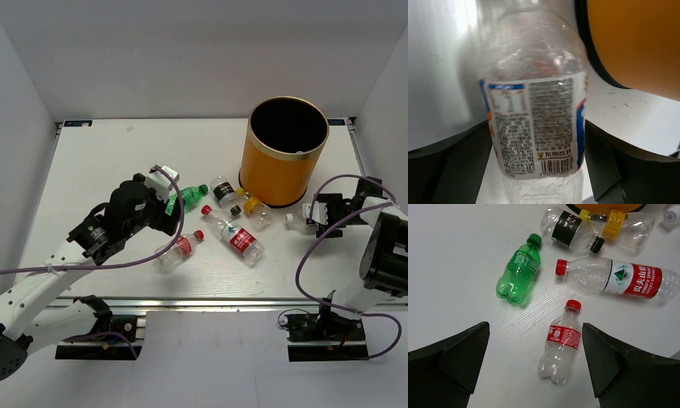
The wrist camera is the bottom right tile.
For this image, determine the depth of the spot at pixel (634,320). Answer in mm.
The camera is 343mm from the spot at pixel (634,320).
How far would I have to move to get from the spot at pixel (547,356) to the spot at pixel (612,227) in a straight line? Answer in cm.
Around 28.4cm, point to point.
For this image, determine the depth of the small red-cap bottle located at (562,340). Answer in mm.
292mm from the camera.
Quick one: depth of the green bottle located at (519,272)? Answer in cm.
Looks like 32.1cm.
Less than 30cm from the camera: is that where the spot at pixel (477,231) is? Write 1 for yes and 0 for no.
0
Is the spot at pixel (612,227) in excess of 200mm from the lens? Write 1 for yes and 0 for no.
1
